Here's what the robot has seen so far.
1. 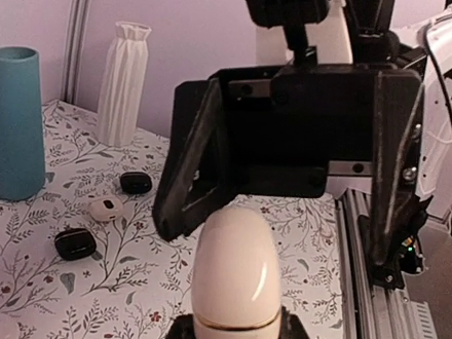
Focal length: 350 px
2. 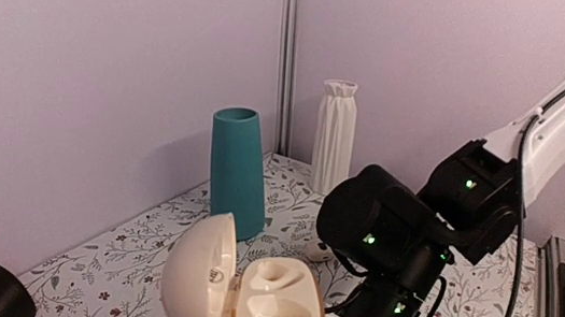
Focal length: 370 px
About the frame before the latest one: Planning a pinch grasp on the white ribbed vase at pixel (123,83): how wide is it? Probably around 7.7 cm.
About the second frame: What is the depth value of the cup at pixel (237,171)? I'd say 57.1 cm.
